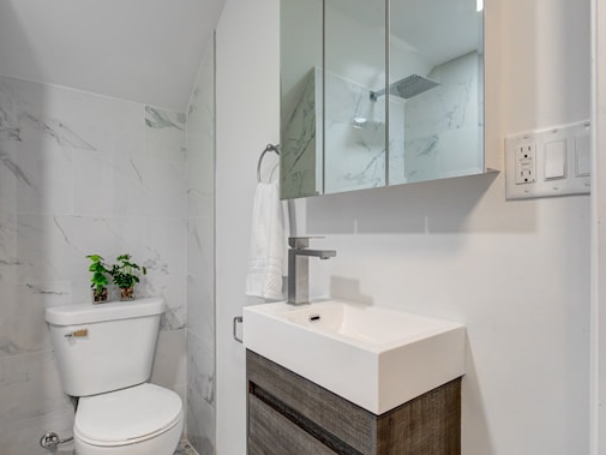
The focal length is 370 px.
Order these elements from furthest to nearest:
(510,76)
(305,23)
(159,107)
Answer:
(159,107) > (305,23) > (510,76)

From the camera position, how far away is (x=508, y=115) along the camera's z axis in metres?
0.77

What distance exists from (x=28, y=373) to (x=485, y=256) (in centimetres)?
209

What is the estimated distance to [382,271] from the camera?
41.5 inches

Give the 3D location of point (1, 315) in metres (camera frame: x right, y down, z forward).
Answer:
(-1.37, 0.40, 1.78)

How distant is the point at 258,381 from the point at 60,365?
128 cm

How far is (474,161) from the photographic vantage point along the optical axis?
0.77m

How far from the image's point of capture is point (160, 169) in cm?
219

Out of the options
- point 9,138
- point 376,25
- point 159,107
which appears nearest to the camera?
point 376,25

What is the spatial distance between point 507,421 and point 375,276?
465mm

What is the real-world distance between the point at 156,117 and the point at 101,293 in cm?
102

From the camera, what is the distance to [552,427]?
0.70 meters

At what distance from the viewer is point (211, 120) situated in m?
1.97

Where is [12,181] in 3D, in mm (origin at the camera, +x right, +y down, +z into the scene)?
(-1351, -214, 1804)

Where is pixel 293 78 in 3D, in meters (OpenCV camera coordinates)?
(-0.03, -0.53, 1.32)

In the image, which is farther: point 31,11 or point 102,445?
point 31,11

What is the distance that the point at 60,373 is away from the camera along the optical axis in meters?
1.85

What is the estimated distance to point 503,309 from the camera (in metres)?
0.78

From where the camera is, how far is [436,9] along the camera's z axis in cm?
87

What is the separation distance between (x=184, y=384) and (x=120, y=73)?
5.77 ft

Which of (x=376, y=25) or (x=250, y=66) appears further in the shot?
(x=250, y=66)

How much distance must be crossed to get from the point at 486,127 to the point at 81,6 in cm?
183
